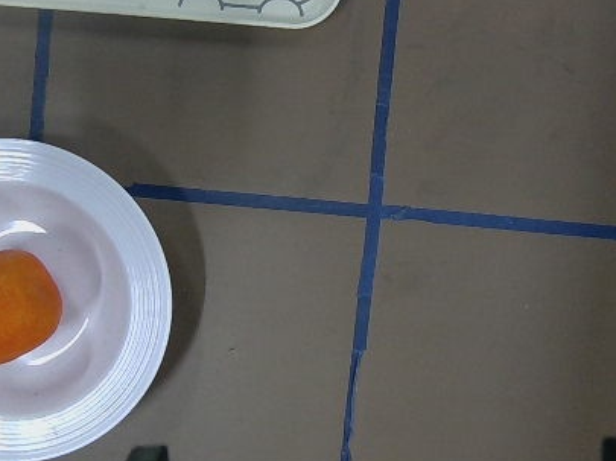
**Question:** the depth at the surface at 565,306? No need to be exact.
**Answer:** 51 cm

**Question:** Range to the surface at 425,117? No need to be exact.
**Answer:** 50 cm

**Question:** What's the distance to the surface at 282,197 from the camera position? No need to be exact.
**Answer:** 51 cm

**Question:** what is distance of the surface at 387,117 to the camera
No need to be exact.
**Answer:** 50 cm

**Question:** What's the z-distance of the surface at 203,446 from the camera? No need to be exact.
**Answer:** 53 cm

**Question:** If you stretched a string from the surface at 387,117 straight to the surface at 601,193, how long would it be? No need to be exact.
**Answer:** 16 cm

**Question:** How far apart, point to point, are the surface at 306,2 and the surface at 425,117? No need to be exact.
**Answer:** 12 cm

**Question:** Does the surface at 601,193 fall at a range of less than 39 cm from the camera? (Y/N)
**Answer:** N

